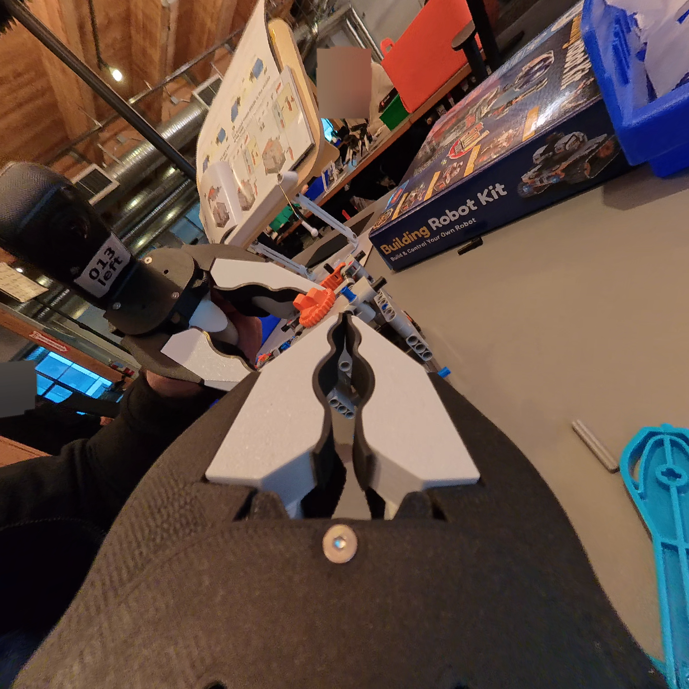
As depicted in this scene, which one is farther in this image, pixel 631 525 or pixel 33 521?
pixel 33 521

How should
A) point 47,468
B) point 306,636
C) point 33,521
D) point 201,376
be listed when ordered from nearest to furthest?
point 306,636 < point 201,376 < point 33,521 < point 47,468

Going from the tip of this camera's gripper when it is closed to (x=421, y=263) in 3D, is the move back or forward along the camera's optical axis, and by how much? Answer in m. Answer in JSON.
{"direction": "forward", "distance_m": 0.191}

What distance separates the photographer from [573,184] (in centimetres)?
22.3

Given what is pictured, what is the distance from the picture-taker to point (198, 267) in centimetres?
21.3

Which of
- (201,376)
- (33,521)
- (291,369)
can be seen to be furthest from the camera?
(33,521)

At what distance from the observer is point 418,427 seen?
75 mm

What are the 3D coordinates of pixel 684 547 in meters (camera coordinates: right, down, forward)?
(0.102, 0.061, 0.086)

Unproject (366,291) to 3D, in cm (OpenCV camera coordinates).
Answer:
(1.2, -3.0, 16.1)

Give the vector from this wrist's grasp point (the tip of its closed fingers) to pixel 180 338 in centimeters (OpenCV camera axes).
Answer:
(-11.1, 1.1, 4.3)

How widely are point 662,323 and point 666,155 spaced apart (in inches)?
4.52

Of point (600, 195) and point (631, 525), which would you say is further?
point (600, 195)

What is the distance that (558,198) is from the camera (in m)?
0.235

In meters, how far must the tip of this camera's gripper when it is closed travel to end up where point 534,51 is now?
0.440

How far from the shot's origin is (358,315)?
166mm

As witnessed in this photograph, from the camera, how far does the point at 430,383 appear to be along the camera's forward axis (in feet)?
0.296

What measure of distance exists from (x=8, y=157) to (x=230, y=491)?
17.931 feet

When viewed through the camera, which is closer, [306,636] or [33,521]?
[306,636]

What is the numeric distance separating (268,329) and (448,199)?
45.0 centimetres

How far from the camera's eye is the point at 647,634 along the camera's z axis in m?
0.089

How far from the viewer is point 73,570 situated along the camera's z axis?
0.280 meters

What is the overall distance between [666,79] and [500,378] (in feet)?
0.850

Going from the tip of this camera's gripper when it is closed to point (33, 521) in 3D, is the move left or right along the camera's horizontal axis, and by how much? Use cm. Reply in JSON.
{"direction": "left", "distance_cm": 28.9}

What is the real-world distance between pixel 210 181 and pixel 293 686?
0.636 m

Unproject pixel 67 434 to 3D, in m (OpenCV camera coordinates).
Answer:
(-1.102, 0.359, 1.149)

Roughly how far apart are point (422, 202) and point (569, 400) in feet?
0.741

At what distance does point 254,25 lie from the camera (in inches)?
17.70
